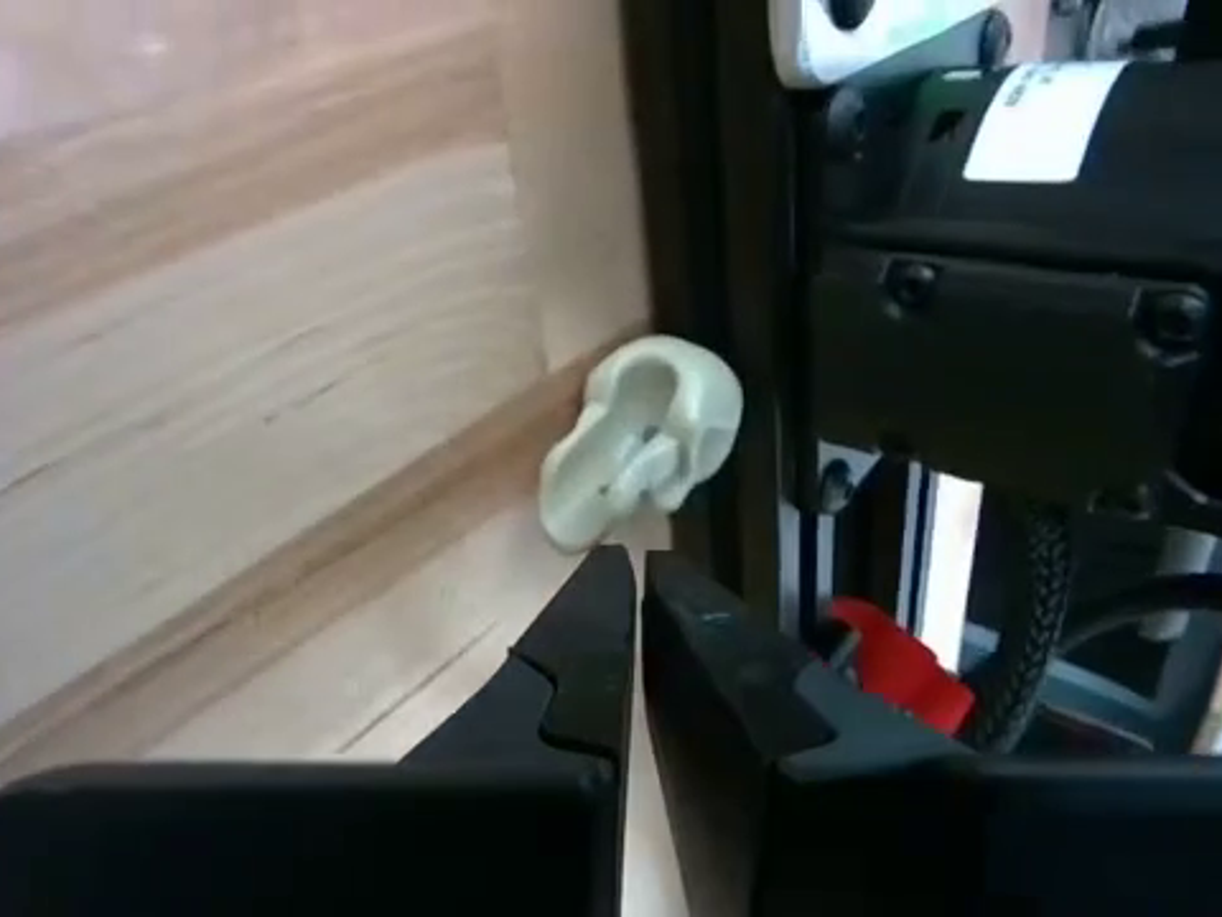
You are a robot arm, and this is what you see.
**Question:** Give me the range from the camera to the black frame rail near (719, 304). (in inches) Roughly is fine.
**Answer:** Around 4 inches.

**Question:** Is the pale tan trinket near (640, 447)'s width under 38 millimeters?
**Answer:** yes

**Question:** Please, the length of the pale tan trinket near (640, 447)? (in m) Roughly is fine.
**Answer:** Roughly 0.03 meters.

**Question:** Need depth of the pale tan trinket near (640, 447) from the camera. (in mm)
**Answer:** Maybe 104 millimeters.

